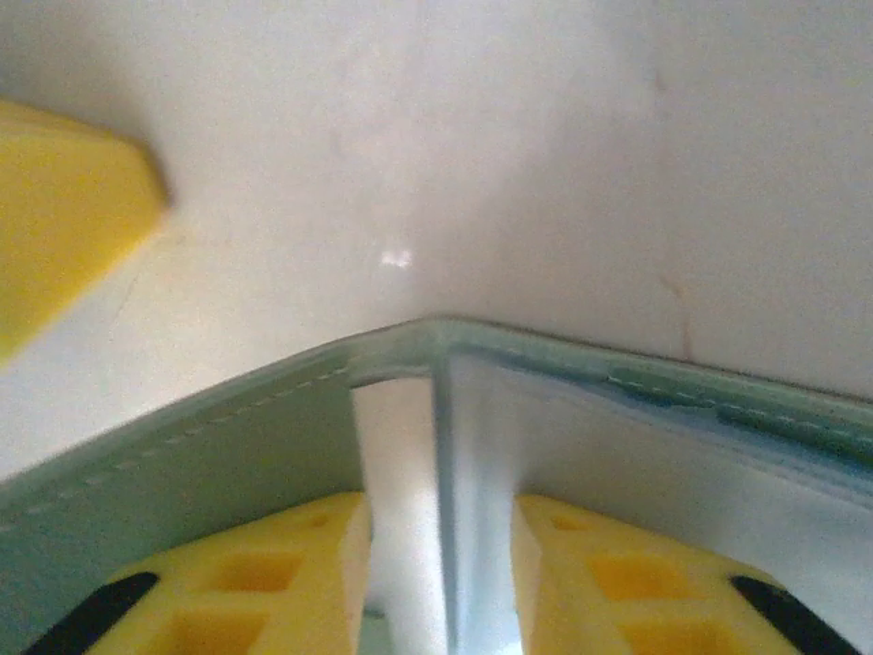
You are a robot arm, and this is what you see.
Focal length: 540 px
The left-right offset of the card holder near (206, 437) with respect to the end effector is 3.2cm left.
